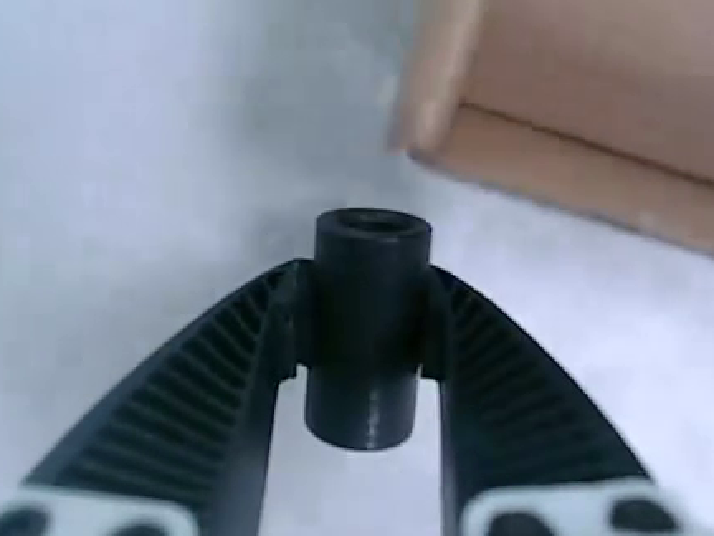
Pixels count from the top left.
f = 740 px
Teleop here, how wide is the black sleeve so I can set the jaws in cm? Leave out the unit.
1.9
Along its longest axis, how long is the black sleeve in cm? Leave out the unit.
4.1
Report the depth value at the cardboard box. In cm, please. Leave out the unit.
12.4
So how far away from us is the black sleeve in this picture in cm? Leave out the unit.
12.0
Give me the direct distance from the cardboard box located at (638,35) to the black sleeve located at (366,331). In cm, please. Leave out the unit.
6.6
